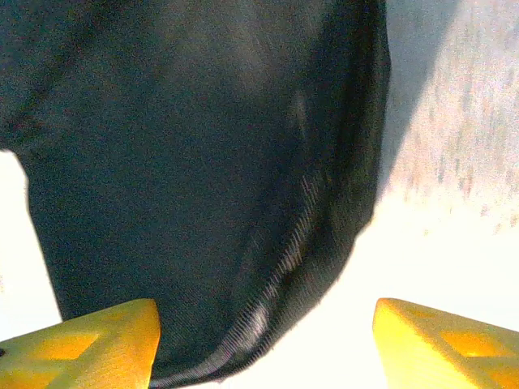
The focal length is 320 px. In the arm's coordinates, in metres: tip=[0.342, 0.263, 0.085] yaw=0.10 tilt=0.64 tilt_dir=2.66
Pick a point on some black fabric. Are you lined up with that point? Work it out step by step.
Black fabric: pixel (193, 139)
Where the gripper would land if it went straight down: (346, 250)
Gap right in the image ≈ -0.061 m
Gap up in the image ≈ 0.055 m
Image right, in the arm's axes = (cos(yaw), sin(yaw)) = (cos(0.10), sin(0.10)) = (0.995, 0.100)
Image up, in the arm's axes = (-sin(yaw), cos(yaw)) = (-0.100, 0.995)
Move = gap right × image right + gap up × image up = -0.061 × (0.995, 0.100) + 0.055 × (-0.100, 0.995) = (-0.066, 0.049) m
New position = tip + move = (0.342, 0.263) + (-0.066, 0.049) = (0.276, 0.312) m
Length of the move = √((-0.066)² + 0.049²) = 0.082 m
Lined up (within 0.02 m)? 0.082 ≥ 0.02, so no
